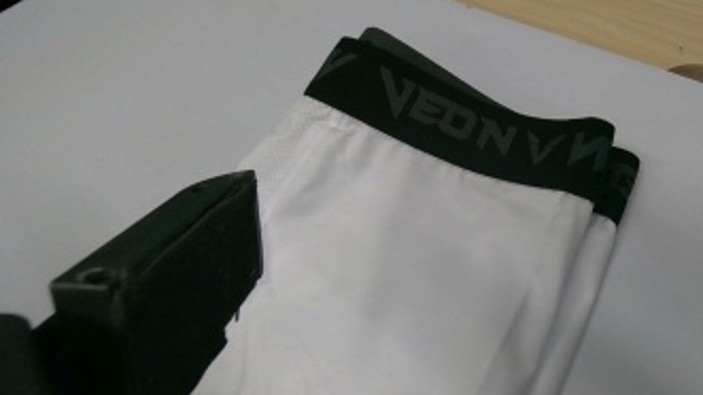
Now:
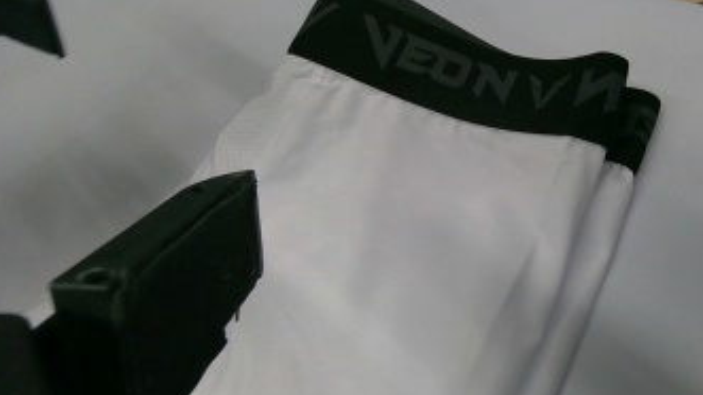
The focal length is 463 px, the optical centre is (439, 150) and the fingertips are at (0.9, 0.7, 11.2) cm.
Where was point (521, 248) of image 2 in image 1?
[518, 289]
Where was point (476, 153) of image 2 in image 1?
[479, 201]
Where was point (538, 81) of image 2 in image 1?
[535, 138]
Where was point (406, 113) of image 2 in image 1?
[417, 160]
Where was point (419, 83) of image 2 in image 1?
[428, 133]
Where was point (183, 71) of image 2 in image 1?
[194, 102]
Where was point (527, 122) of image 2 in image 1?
[525, 175]
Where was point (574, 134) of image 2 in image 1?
[567, 190]
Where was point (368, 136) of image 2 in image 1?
[381, 179]
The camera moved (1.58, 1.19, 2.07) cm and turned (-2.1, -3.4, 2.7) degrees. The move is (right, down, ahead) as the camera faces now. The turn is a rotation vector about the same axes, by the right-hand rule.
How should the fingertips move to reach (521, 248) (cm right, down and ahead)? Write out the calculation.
Match in image 1: (518, 289)
Lens distortion: small
With the camera's turn undone = (518, 289) rotated by (2.1, 3.4, -2.7) degrees = (552, 268)
Shift in x = 552 - 521 = 31 px
Pixels from centre = 552 - 439 = 113 px
Depth = (focal length * move right - pixels from centre * move ahead) / shift = (463 * 1.58 - 113 * 2.07) / 31 = (731.54 - 233.91) / 31 = 497.63 / 31 = 16.1 cm
Right of the camera = (x - centre x) * depth / focal length = (521 - 439) * 16.1 / 463 = 2.9 cm
Down from the camera = (y - centre y) * depth / focal length = (248 - 150) * 16.1 / 463 = 3.4 cm
Offset = (right, down, depth) - fingertips = (2.9, 3.4, 16.1) - (0.9, 0.7, 11.2) = (2.0, 2.7, 4.9) cm
Between the fingers? no
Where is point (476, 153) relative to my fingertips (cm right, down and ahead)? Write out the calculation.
Match in image 1: (479, 201)
Lens distortion: small
With the camera's turn undone = (479, 201) rotated by (2.1, 3.4, -2.7) degrees = (509, 182)
Shift in x = 509 - 476 = 33 px
Pixels from centre = 509 - 439 = 70 px
Depth = (focal length * move right - pixels from centre * move ahead) / shift = (463 * 1.58 - 70 * 2.07) / 33 = (731.54 - 144.9) / 33 = 586.64 / 33 = 17.8 cm
Right of the camera = (x - centre x) * depth / focal length = (476 - 439) * 17.8 / 463 = 1.4 cm
Down from the camera = (y - centre y) * depth / focal length = (153 - 150) * 17.8 / 463 = 0.1 cm
Offset = (right, down, depth) - fingertips = (1.4, 0.1, 17.8) - (0.9, 0.7, 11.2) = (0.5, -0.6, 6.6) cm
Between the fingers? no
